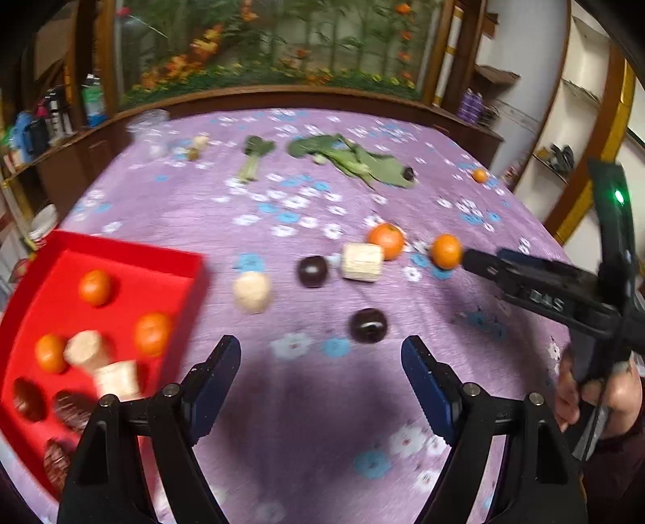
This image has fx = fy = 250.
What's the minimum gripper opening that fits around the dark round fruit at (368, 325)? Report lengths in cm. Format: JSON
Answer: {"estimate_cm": 2.9}
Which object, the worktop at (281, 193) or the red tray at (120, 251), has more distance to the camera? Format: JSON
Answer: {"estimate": "worktop"}
